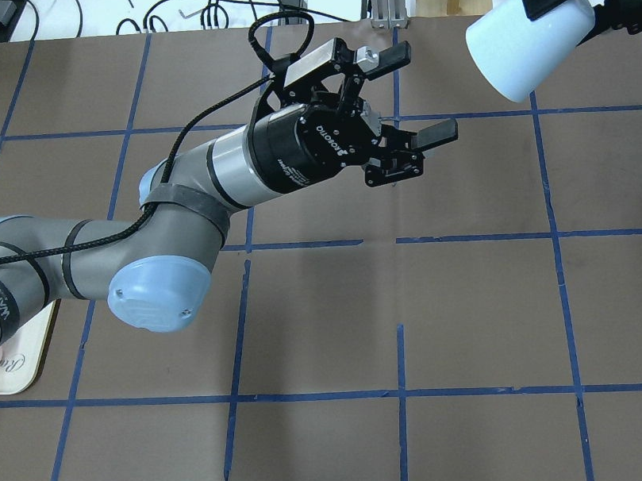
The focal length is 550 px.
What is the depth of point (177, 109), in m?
1.016
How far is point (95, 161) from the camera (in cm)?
98.6
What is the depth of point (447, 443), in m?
0.753
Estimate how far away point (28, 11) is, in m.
1.260
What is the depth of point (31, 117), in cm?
103.7
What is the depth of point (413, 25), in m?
1.073
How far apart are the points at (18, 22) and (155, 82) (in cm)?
47.5
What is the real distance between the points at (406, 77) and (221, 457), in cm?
70.6
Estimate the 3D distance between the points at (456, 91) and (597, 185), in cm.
29.6
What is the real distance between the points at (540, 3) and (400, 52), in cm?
10.9
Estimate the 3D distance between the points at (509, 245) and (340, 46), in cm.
51.5
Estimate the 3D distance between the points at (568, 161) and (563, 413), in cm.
41.1
